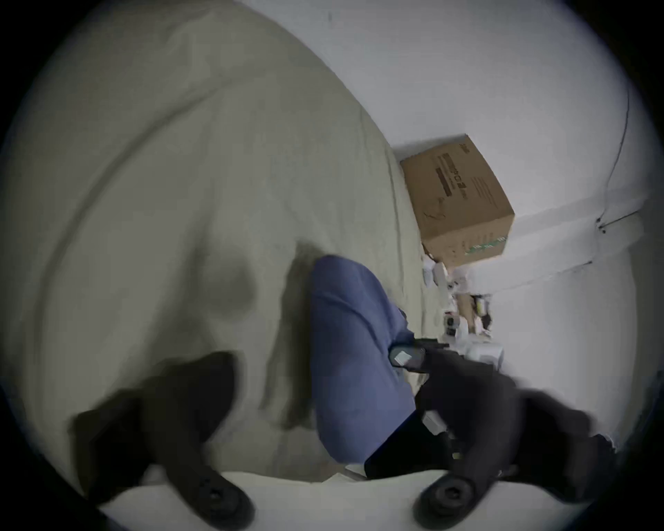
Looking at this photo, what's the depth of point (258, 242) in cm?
15.6
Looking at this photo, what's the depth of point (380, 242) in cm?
38.5
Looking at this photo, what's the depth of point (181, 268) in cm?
10.1
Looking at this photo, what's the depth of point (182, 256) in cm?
10.2
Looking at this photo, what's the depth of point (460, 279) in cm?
136.2
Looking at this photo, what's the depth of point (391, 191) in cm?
60.2
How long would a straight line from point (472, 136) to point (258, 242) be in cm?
137.0
